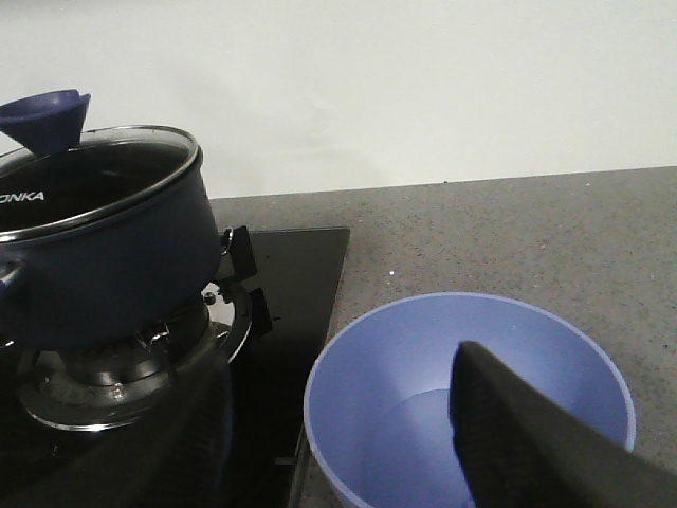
If the lid knob were moved to the opposite side of the gripper, would it then be to the right of the gripper from the camera's view?
Yes.
Does the part of the pot seen at (109,237) lie within pixel columns width / 2 to width?
No.
Which side of the image is free of the lid knob, left or right?
Right.
